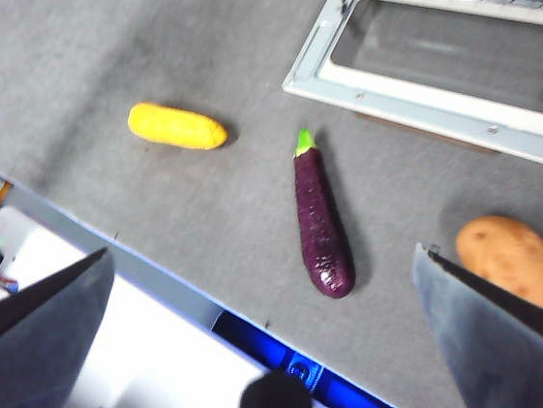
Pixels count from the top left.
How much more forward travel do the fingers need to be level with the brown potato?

around 171 millimeters

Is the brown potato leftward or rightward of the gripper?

right

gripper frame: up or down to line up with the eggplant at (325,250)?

down

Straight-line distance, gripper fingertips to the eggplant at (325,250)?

around 266 millimeters

